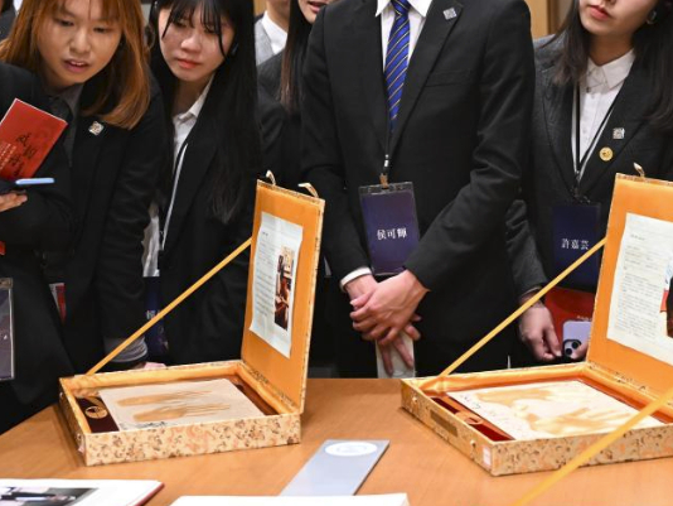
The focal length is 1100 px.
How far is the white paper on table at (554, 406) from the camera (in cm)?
166.0
